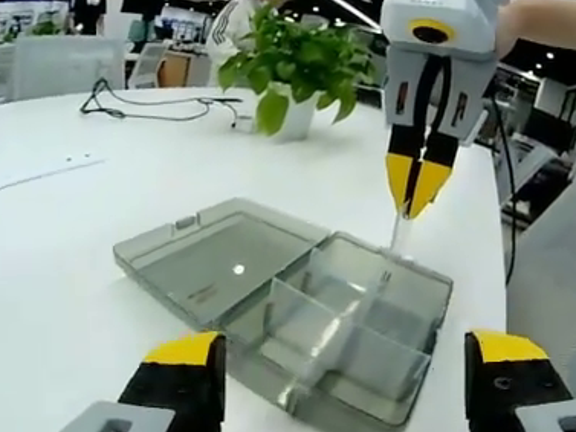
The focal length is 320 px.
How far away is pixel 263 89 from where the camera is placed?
2.100ft

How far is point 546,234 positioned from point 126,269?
0.483 meters

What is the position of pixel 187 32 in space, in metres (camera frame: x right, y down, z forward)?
(-1.655, -2.724, 4.189)

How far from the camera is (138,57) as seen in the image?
2325 mm

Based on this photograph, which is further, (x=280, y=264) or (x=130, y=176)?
(x=130, y=176)

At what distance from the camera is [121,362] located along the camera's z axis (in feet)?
0.577

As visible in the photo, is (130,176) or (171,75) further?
(171,75)

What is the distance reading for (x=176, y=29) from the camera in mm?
4061

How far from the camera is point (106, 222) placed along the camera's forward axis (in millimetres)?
308

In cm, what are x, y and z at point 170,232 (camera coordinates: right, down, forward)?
(-10.5, 1.6, 27.2)

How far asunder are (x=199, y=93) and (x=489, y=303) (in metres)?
1.111

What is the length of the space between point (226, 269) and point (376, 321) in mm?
130

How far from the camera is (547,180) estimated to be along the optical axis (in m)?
2.044

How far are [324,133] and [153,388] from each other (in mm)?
856

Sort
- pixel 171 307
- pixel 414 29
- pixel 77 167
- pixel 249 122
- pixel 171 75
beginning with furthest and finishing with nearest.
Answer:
pixel 171 75
pixel 249 122
pixel 77 167
pixel 171 307
pixel 414 29

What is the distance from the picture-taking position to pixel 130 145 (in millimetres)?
511

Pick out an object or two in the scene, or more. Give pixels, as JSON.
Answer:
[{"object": "box", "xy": [350, 403]}]

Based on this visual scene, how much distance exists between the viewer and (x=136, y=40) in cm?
305.7
